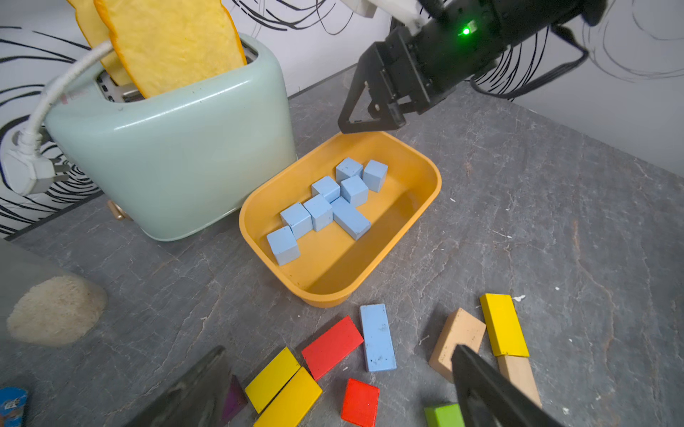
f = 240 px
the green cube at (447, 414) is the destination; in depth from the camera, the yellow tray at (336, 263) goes closer
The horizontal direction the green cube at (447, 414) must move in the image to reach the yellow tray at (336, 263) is left.
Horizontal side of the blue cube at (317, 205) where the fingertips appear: right
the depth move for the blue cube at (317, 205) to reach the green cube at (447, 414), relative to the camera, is closer
